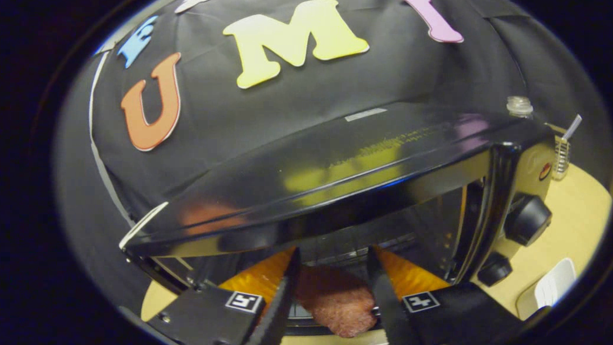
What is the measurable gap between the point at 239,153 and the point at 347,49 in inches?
16.43

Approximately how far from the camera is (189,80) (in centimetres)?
41.1

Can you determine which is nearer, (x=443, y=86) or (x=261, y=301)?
(x=261, y=301)

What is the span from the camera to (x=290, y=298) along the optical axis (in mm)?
88

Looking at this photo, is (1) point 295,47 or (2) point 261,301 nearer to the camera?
(2) point 261,301

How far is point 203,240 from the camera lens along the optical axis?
0.295 feet

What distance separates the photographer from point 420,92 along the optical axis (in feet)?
1.288

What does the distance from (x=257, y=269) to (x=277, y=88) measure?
44.2 cm

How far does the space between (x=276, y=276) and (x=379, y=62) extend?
1.723ft

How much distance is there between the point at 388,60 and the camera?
0.376 metres

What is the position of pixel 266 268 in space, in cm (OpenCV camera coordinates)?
(-2.9, 7.1, 10.9)

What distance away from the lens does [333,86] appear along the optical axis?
413 mm

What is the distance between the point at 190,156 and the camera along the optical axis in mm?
476

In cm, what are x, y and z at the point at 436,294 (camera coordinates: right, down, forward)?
(5.8, 6.5, 5.4)

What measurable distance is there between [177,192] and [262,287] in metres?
0.584

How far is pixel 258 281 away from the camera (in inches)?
3.57

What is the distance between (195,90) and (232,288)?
556 millimetres

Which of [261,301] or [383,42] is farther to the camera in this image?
[383,42]

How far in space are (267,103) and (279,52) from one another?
0.167m

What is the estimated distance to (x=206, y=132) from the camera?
455 mm

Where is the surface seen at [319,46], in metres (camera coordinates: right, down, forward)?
(0.019, -0.368, 0.384)
